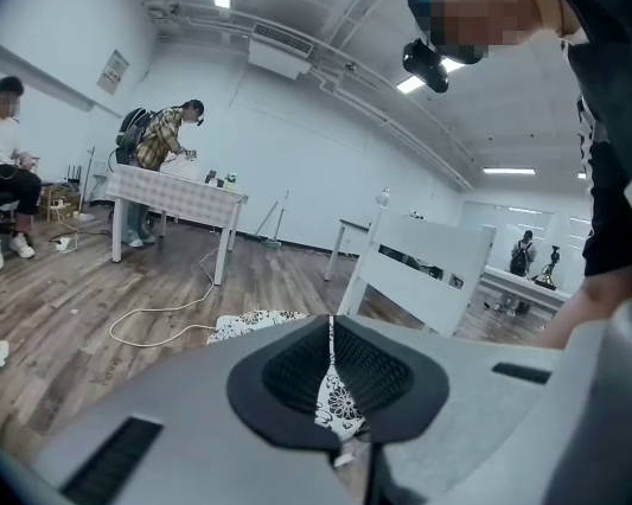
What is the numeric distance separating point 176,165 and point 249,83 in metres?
2.201

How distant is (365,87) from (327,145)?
1.500 meters

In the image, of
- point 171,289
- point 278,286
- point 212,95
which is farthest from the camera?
point 212,95

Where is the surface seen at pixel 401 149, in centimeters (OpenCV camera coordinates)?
(196.6, -235.0, 344.6)

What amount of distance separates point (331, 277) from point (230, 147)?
8.526 ft

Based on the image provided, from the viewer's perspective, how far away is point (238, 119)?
2378 mm

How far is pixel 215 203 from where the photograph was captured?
117.9 cm

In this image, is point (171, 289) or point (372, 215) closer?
point (171, 289)

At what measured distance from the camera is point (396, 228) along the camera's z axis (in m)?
0.488

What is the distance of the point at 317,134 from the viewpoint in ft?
9.313

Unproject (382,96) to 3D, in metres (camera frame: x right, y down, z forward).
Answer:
(1.334, -3.184, 2.709)

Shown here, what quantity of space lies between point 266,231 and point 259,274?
144.9cm

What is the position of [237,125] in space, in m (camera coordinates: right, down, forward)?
(-1.337, -2.057, 2.406)

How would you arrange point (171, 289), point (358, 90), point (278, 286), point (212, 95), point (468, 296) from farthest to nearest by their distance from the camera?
point (358, 90)
point (212, 95)
point (278, 286)
point (171, 289)
point (468, 296)

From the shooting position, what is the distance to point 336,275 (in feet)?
8.112

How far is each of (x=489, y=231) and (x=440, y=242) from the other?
0.371ft

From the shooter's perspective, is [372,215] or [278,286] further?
[372,215]

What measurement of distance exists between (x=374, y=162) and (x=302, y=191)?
1.670 m

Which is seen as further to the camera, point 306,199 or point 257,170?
point 306,199

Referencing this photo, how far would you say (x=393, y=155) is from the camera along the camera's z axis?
342.8cm

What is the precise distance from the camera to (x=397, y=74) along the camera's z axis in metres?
2.103

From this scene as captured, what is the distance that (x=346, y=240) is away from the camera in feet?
11.963

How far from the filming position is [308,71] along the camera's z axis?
2.108 m
